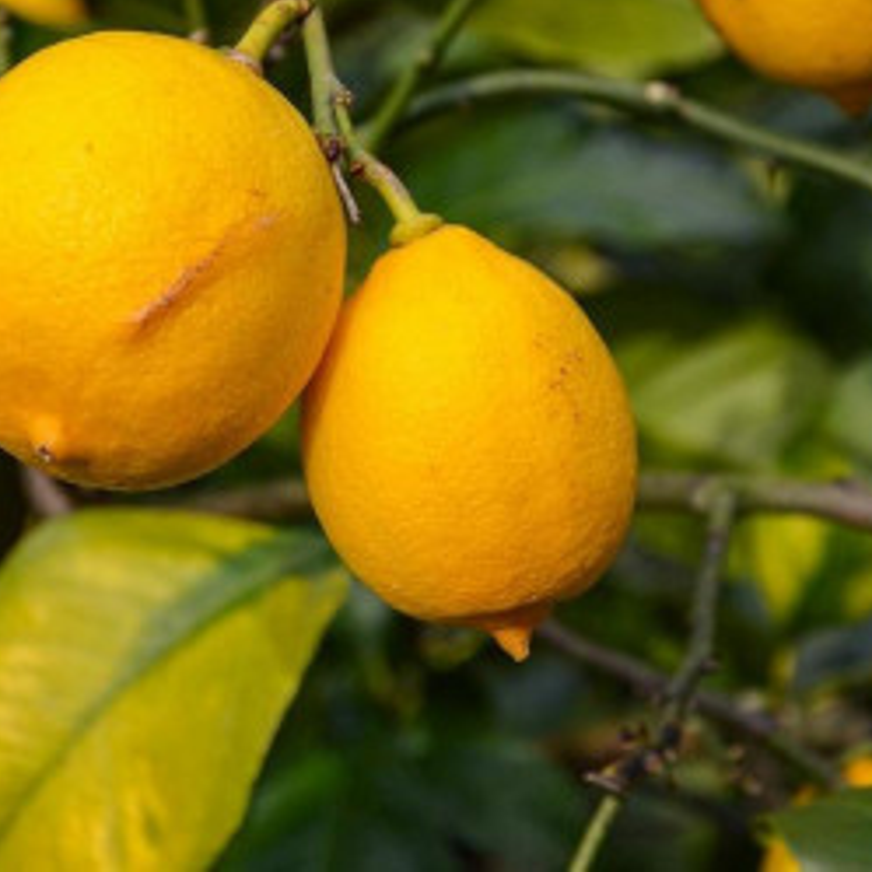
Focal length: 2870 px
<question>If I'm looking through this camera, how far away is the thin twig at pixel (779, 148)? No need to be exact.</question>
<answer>51 centimeters</answer>
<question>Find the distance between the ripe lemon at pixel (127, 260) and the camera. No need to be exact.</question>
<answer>39 centimeters</answer>
